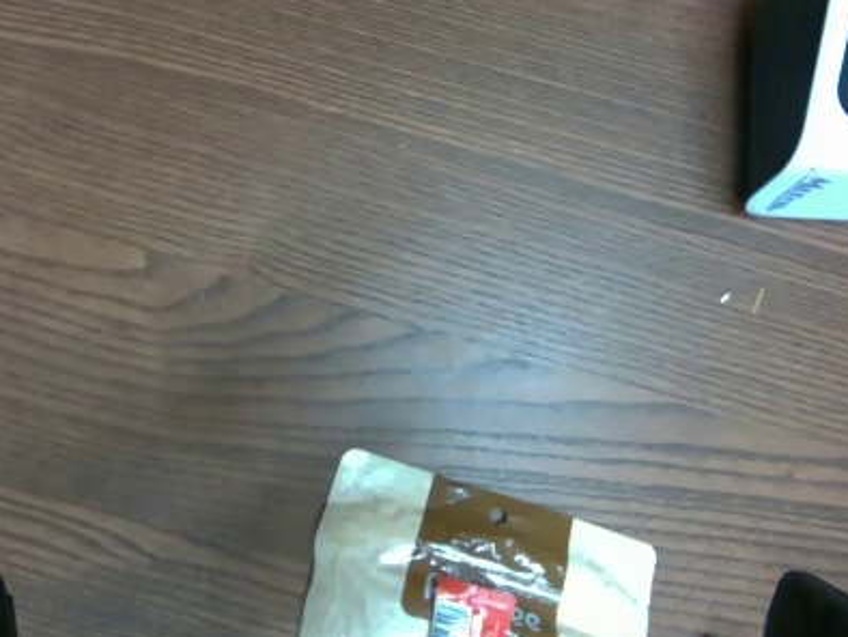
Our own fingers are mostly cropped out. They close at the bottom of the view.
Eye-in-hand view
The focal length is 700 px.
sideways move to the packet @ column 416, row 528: right: 1.8cm
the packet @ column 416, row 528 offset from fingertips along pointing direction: 18.8cm
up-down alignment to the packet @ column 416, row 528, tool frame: down: 13.7cm
